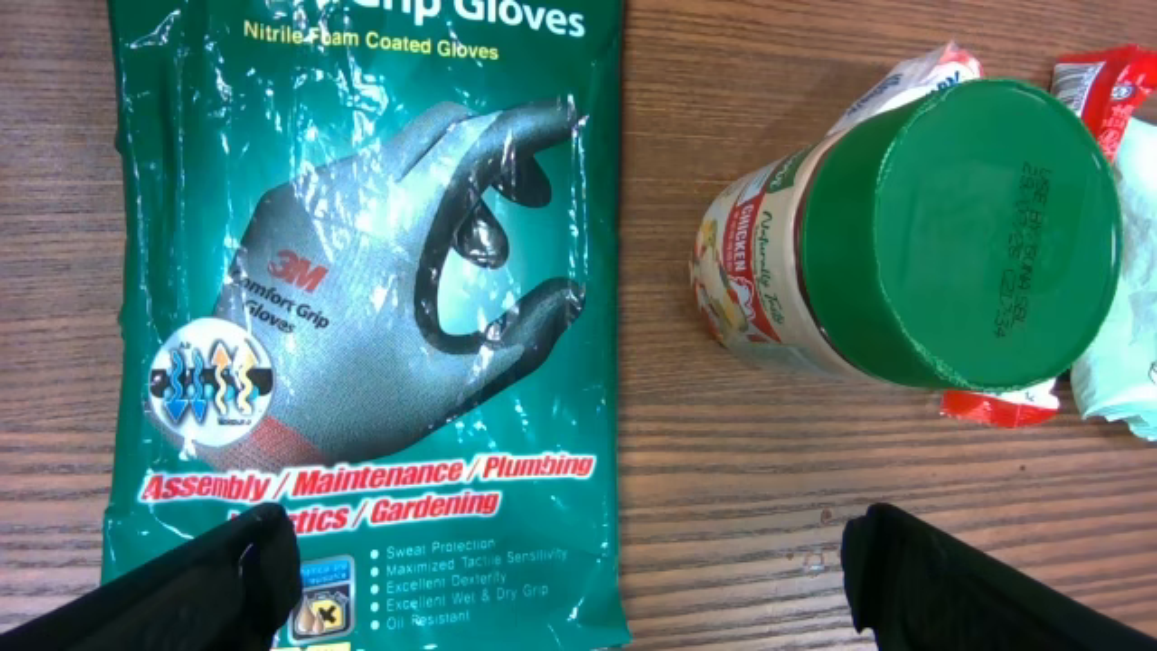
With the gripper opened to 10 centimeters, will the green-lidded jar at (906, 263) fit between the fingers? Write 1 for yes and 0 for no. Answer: 1
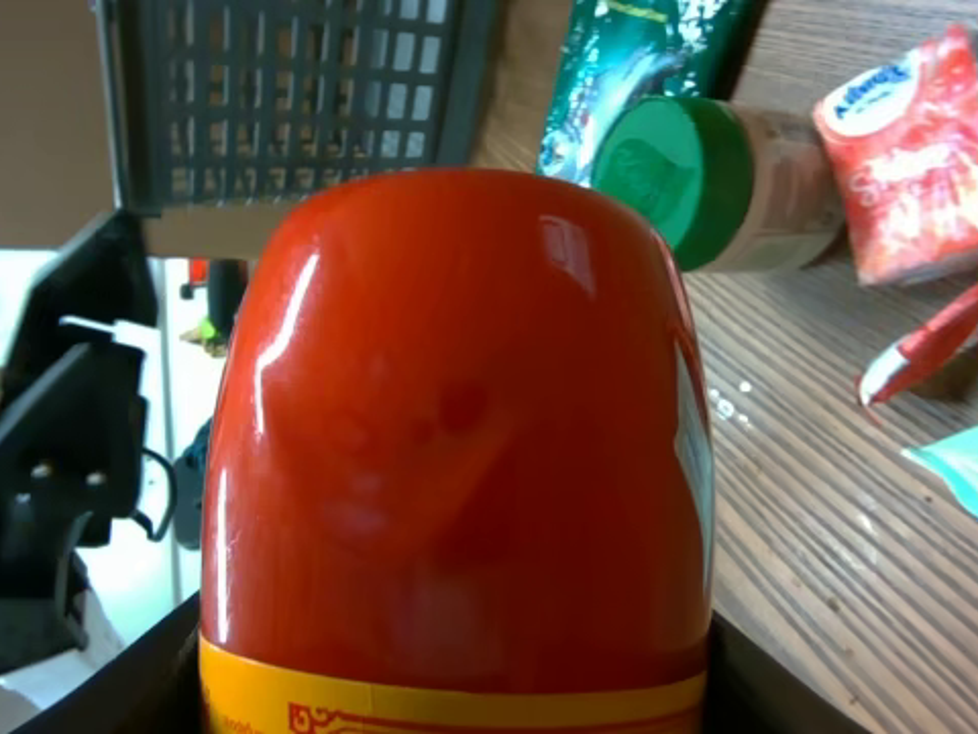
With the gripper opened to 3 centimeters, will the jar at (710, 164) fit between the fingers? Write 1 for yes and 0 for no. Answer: 0
